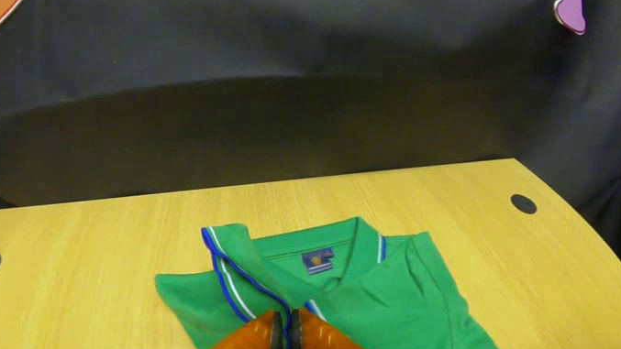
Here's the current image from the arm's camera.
how far apart pixel (x=449, y=228) and pixel (x=424, y=151)
[cm]

16.1 cm

Need depth of pixel (x=55, y=216) from the camera. [cm]

30.3 cm

How much further away from here is pixel (x=411, y=1) than pixel (x=82, y=295)? [cm]

6.5 cm

What's the depth to pixel (x=375, y=265)? [cm]

28.0 cm

Q: distance between pixel (x=82, y=295) and pixel (x=411, y=1)? [cm]

53.0 cm

